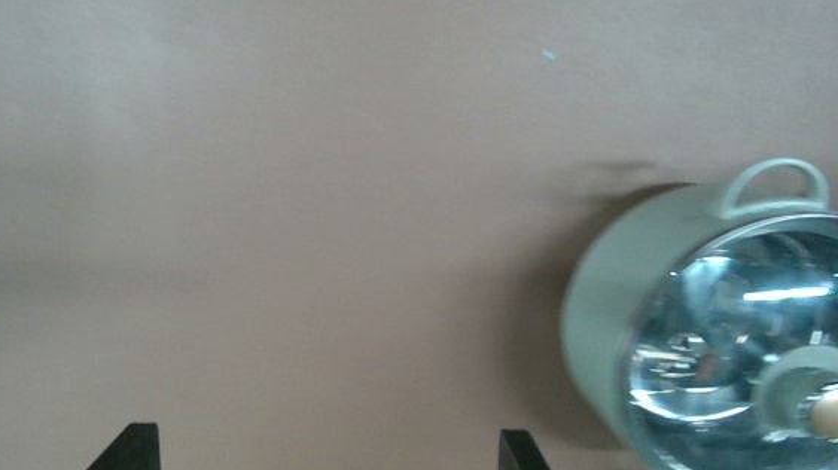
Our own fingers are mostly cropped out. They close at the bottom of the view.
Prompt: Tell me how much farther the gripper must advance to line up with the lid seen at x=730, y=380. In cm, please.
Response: Approximately 30.9 cm

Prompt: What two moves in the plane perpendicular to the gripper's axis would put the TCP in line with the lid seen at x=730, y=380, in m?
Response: Right by 0.314 m, down by 0.081 m

